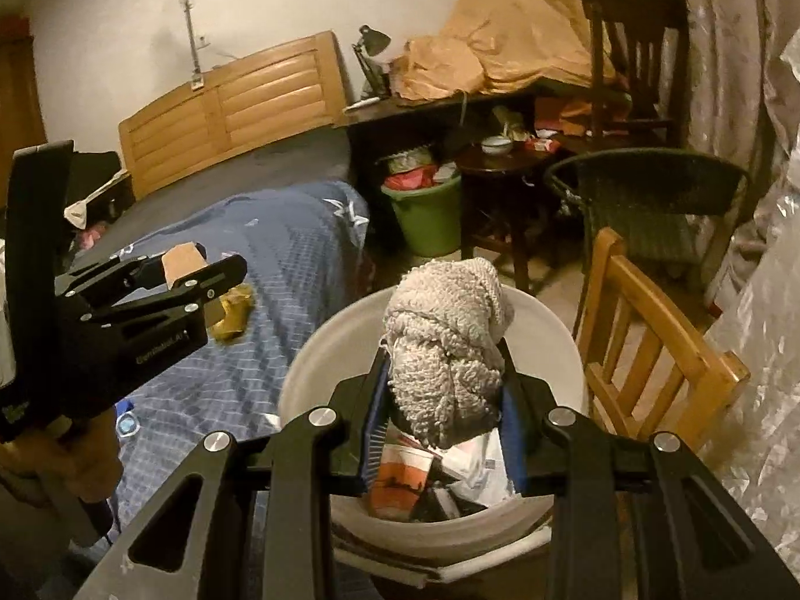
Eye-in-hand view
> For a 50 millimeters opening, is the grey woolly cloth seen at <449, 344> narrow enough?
yes
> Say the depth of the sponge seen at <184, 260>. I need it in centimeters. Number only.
17.8
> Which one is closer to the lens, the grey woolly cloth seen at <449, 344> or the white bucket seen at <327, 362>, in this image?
grey woolly cloth
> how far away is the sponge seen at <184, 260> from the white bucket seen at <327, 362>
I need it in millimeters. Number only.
183
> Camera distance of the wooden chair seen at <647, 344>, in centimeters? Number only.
33.8
